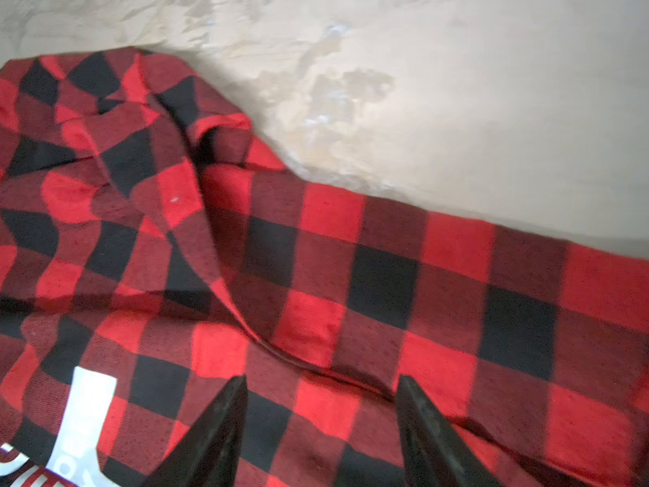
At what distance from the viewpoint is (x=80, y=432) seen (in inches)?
7.51

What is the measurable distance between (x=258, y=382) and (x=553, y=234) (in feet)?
0.637

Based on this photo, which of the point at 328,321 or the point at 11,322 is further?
the point at 11,322

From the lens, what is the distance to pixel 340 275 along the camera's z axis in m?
0.172

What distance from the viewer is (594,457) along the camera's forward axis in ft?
0.453

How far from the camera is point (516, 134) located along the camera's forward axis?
17.2 centimetres

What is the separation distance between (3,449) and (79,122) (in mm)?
234

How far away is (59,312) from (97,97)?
0.170m

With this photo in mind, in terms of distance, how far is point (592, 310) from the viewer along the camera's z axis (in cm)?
14.5

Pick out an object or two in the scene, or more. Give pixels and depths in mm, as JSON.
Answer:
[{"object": "crumpled shirt", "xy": [383, 270], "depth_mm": 165}]

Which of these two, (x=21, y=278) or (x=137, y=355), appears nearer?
(x=137, y=355)

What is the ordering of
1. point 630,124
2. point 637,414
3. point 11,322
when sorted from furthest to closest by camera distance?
point 11,322 > point 630,124 > point 637,414

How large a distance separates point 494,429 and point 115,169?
280 millimetres

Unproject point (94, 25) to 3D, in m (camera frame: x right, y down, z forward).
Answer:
(-0.222, -0.197, 0.259)

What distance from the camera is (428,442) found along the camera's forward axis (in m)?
0.069

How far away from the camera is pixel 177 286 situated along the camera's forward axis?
8.02 inches

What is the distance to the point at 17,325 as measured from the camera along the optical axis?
209 millimetres

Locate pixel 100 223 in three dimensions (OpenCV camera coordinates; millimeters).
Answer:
(-188, -16, 227)
